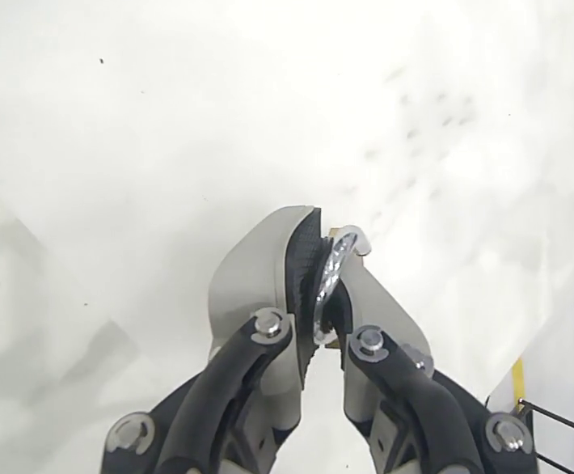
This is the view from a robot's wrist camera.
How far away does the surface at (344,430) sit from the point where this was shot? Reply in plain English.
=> I'd say 0.212 m.
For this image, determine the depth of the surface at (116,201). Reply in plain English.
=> Roughly 0.126 m.
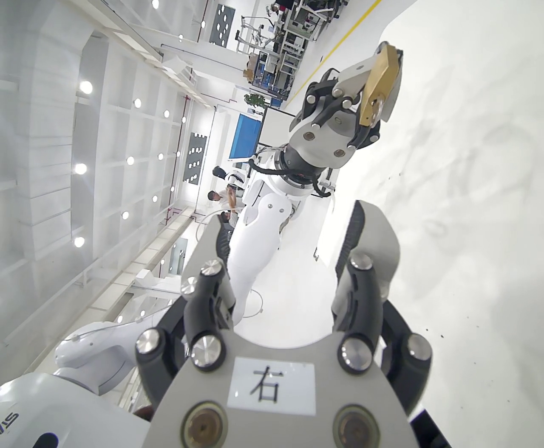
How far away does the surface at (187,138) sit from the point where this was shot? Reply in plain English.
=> I'd say 6.257 m.
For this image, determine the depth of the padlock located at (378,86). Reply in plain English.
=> Roughly 0.143 m.
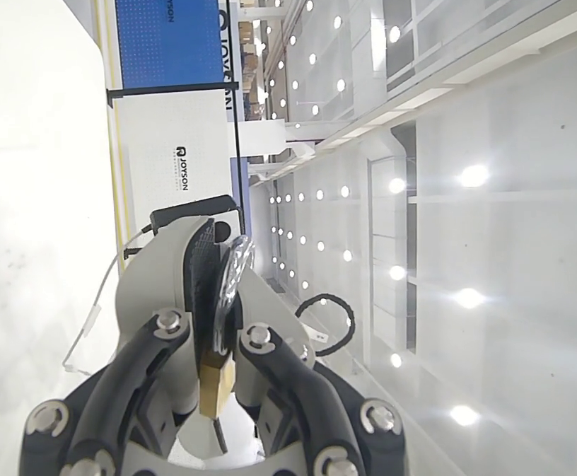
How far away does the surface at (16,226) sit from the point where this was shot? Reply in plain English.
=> I'd say 0.290 m.
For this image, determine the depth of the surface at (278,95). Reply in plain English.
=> Roughly 8.222 m.
